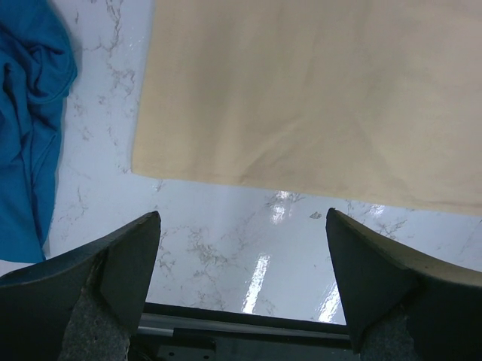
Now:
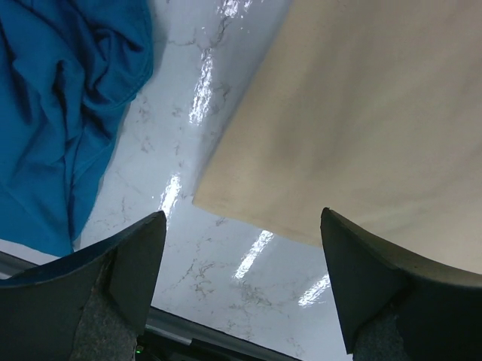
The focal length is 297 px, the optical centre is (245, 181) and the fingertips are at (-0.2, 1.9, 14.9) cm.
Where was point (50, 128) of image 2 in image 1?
[6, 124]
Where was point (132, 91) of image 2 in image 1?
[63, 84]
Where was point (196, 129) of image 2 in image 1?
[120, 110]
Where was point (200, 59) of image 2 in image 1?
[108, 57]
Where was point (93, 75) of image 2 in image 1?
[32, 76]
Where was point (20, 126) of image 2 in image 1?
out of view
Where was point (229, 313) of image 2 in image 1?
[196, 284]
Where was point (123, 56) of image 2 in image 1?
[51, 60]
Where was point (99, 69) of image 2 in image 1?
[35, 71]
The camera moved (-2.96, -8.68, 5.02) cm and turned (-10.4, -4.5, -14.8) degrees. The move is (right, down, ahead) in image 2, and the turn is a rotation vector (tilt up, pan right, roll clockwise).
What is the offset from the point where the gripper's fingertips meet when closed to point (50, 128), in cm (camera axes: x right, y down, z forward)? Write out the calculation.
Same point in image 1: (6, 124)
Lens distortion: small
With the camera's turn undone = (6, 124) rotated by (10.4, 4.5, 14.8) degrees = (56, 12)
Disparity in y = 12 − 128 = -116 px
Pixels from centre = 12 − 181 = -169 px
Depth = (focal length × move down − pixels from centre × move ahead) ÷ disparity = (297 × (-8.68) − (-169) × 5.02) ÷ (-116) = (-2577.96 − (-848.38)) ÷ (-116) = -1729.58 ÷ (-116) = 14.9 cm
Right of the camera = (x − centre x) × depth ÷ focal length = (50 − 245) × 14.9 ÷ 297 = -9.8 cm
Down from the camera = (y − centre y) × depth ÷ focal length = (128 − 181) × 14.9 ÷ 297 = -2.7 cm
Offset = (right, down, depth) − fingertips = (-9.8, -2.7, 14.9) − (-0.2, 1.9, 14.9) = (-9.6, -4.6, 0.0) cm
Between the fingers? no
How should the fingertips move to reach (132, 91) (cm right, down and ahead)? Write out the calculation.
Same point in image 1: (63, 84)
Lens distortion: small
With the camera's turn undone = (63, 84) rotated by (10.4, 4.5, 14.8) degrees = (117, -18)
Disparity in y = -18 − 91 = -109 px
Pixels from centre = -18 − 181 = -199 px
Depth = (focal length × move down − pixels from centre × move ahead) ÷ disparity = (297 × (-8.68) − (-199) × 5.02) ÷ (-109) = (-2577.96 − (-998.98)) ÷ (-109) = -1578.98 ÷ (-109) = 14.5 cm
Right of the camera = (x − centre x) × depth ÷ focal length = (132 − 245) × 14.5 ÷ 297 = -5.5 cm
Down from the camera = (y − centre y) × depth ÷ focal length = (91 − 181) × 14.5 ÷ 297 = -4.4 cm
Offset = (right, down, depth) − fingertips = (-5.5, -4.4, 14.5) − (-0.2, 1.9, 14.9) = (-5.3, -6.3, -0.4) cm
Between the fingers? no
